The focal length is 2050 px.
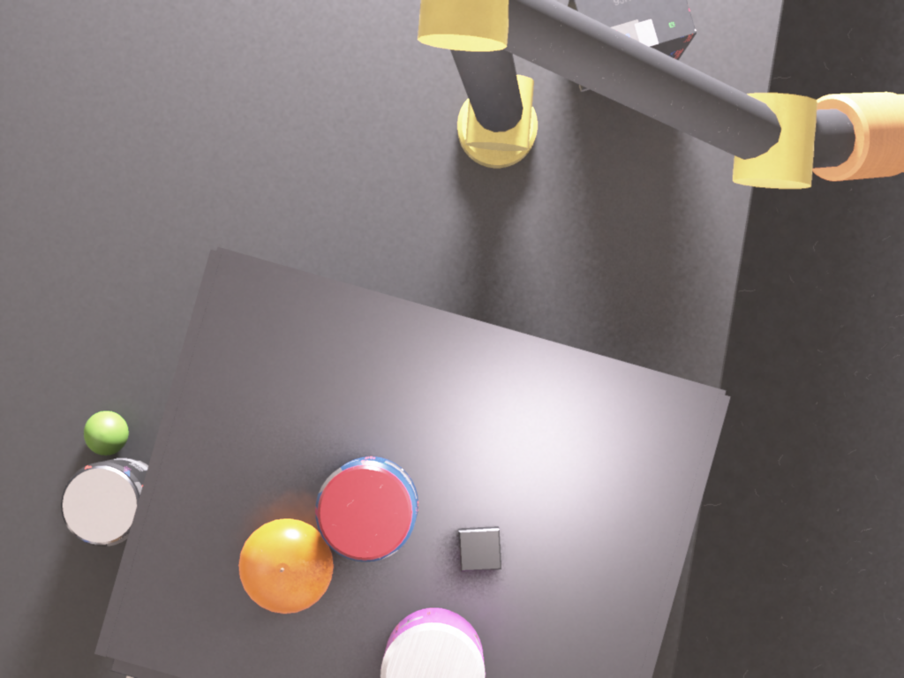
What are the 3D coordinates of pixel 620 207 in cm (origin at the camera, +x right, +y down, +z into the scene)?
(16.5, -12.9, 201.8)

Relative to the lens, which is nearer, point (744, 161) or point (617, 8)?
point (744, 161)

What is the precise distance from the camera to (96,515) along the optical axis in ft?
6.113

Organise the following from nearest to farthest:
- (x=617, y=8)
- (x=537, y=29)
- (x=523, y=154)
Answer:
(x=537, y=29) < (x=617, y=8) < (x=523, y=154)

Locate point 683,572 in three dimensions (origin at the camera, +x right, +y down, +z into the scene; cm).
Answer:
(22.7, 22.8, 200.8)

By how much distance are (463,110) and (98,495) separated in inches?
19.97

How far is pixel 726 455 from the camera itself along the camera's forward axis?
2648mm

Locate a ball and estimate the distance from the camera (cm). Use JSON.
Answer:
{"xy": [106, 433], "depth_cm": 197.0}

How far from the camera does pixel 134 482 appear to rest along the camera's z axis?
1881 millimetres

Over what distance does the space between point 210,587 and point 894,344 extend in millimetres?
1337

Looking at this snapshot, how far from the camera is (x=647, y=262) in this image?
6.615ft

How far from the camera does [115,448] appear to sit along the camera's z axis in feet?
6.494

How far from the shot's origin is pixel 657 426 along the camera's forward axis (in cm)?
156.7

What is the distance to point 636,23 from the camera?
1.848m

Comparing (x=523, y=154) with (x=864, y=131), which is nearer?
(x=864, y=131)

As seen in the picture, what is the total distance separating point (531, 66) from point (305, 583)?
2.325 ft

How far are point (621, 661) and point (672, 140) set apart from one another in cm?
64.1

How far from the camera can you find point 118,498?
1.864 meters
